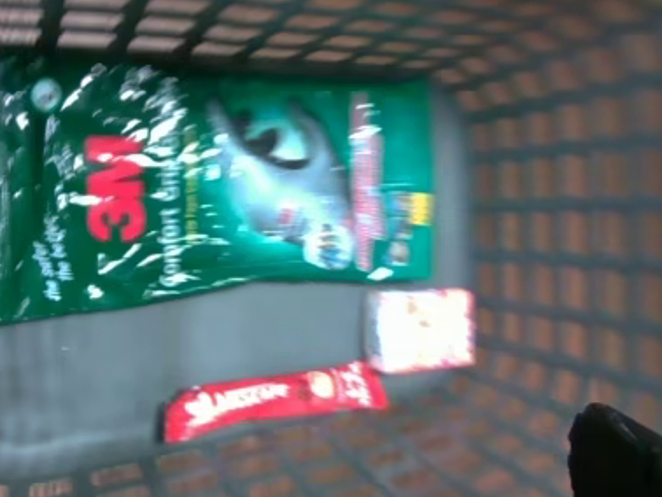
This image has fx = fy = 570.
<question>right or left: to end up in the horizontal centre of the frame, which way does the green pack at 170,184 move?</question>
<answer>right</answer>
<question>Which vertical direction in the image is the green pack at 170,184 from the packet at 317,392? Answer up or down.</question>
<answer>up</answer>
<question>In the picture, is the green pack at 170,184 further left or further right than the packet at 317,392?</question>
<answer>left</answer>
